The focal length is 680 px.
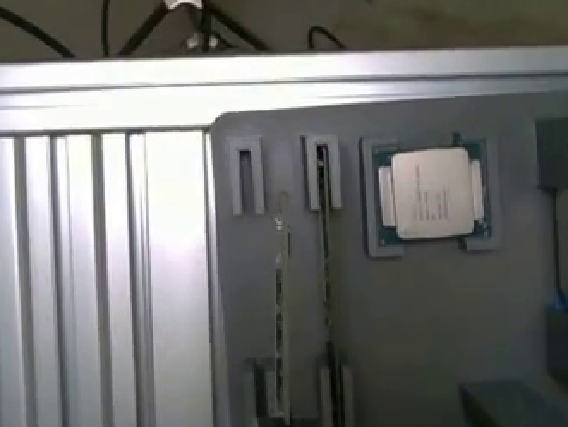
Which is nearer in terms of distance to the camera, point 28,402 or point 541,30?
point 28,402

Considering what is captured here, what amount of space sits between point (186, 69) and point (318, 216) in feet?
0.33

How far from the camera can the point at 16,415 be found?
1.124 feet

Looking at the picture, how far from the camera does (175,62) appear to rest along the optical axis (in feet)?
1.11

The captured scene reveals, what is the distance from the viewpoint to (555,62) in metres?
0.35

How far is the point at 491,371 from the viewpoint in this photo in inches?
13.94

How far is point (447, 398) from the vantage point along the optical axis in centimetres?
35.3

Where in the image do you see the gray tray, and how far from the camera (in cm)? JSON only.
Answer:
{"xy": [424, 352], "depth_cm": 35.0}

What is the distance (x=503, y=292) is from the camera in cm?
35.1

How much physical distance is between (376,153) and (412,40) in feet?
3.04

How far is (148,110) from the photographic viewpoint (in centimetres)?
34.0

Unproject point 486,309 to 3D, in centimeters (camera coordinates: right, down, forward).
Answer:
(10.2, 4.8, 35.1)

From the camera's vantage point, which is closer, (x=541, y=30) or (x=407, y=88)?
(x=407, y=88)

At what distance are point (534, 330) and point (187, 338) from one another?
0.18 metres

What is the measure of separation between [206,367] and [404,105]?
0.547 feet

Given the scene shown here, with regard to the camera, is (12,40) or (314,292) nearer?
(314,292)

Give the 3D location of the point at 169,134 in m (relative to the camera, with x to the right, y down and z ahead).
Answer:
(-0.059, -0.040, 0.341)

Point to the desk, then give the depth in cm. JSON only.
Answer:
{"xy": [66, 283], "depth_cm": 34.2}

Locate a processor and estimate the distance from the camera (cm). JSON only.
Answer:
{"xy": [428, 191], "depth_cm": 33.1}

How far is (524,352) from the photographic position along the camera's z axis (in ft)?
1.16

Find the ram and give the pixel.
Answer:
(282, 307)
